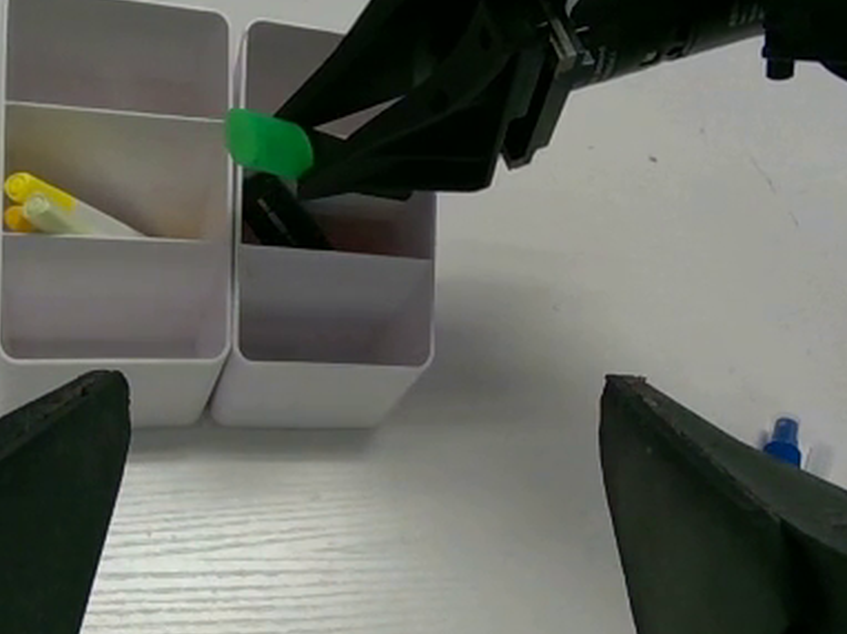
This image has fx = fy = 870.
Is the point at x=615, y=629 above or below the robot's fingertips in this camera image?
below

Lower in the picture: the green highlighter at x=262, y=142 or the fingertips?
the fingertips

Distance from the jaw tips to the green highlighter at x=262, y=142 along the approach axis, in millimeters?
164 millimeters

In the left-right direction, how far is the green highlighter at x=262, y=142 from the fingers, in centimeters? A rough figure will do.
4 centimeters left

